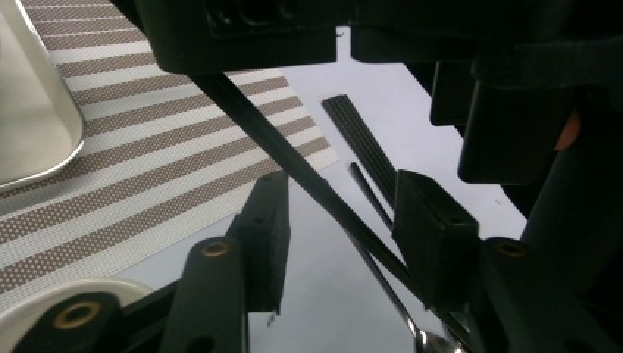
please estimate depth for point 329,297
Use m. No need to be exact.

0.22 m

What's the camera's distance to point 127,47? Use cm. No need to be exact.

23 cm

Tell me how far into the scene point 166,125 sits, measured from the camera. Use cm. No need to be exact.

22 cm

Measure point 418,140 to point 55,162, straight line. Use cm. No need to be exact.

31 cm

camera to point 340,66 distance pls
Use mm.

339 mm

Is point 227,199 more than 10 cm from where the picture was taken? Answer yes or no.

Yes

